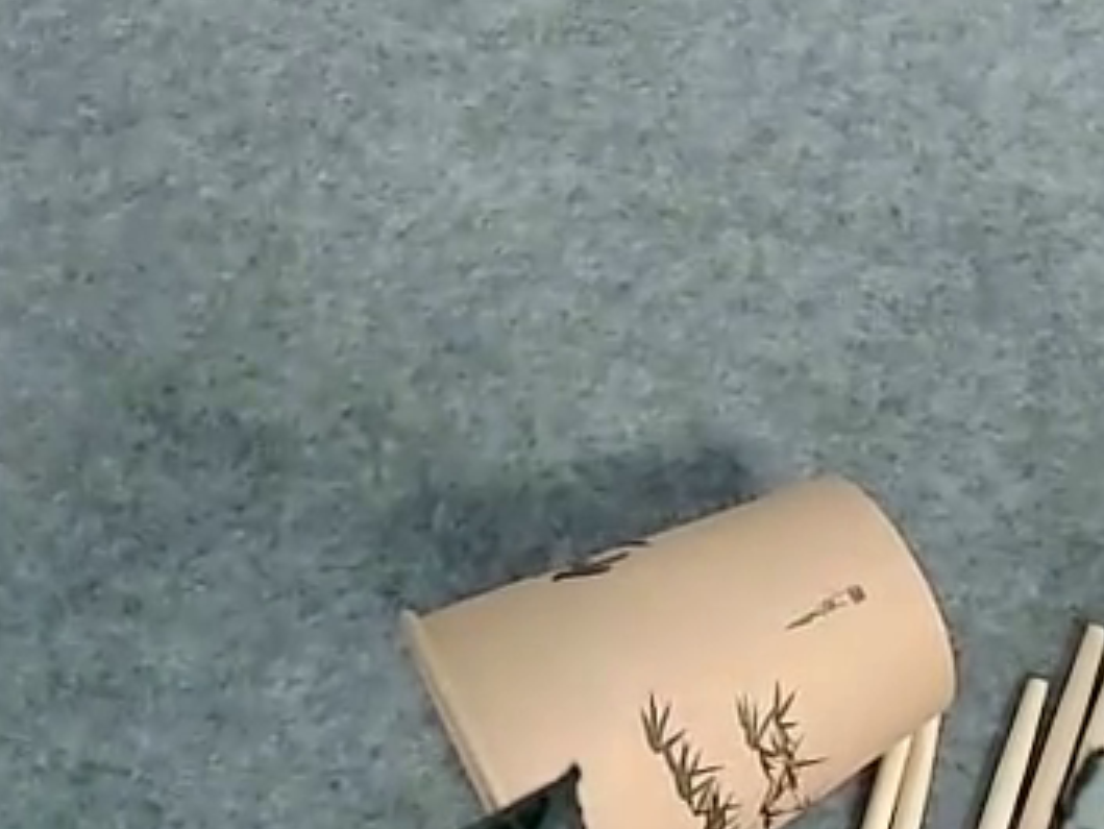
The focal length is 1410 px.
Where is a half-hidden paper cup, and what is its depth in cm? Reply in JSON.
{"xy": [730, 661], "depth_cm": 24.4}
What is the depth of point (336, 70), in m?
0.368
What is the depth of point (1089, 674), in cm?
29.4
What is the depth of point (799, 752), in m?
0.249
